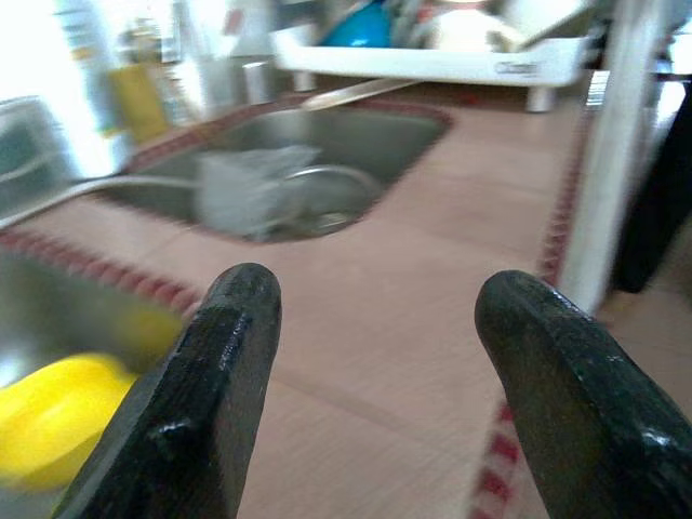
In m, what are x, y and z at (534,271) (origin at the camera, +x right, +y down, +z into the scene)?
(0.127, 0.010, 0.302)

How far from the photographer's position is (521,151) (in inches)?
19.00

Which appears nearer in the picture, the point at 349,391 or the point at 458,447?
the point at 458,447

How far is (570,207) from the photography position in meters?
0.378

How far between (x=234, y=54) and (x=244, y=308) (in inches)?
27.15

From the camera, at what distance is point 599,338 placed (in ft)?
0.233

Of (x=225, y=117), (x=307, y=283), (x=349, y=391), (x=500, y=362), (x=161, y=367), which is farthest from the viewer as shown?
(x=225, y=117)

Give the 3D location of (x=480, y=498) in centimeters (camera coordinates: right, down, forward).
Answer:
(5.3, 10.0, 18.0)

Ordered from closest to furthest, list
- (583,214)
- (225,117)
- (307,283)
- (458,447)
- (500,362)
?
(500,362)
(458,447)
(307,283)
(583,214)
(225,117)

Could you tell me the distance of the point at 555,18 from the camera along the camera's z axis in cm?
54.8

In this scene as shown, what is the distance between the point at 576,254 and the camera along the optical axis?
12.80 inches

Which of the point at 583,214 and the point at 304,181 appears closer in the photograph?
the point at 583,214

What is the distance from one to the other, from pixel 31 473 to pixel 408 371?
29.4cm

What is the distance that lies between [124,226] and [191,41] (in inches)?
11.99

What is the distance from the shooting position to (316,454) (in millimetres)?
197

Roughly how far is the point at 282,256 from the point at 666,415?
0.954ft

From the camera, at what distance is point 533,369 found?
7.9cm

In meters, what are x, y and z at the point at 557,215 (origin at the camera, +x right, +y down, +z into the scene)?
(0.173, -0.036, 0.366)

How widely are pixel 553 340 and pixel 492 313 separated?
0.085 ft

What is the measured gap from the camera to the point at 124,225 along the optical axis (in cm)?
39.1

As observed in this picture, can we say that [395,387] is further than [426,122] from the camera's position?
No

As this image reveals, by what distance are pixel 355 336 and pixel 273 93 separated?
572 millimetres

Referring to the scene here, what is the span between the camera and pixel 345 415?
213 mm
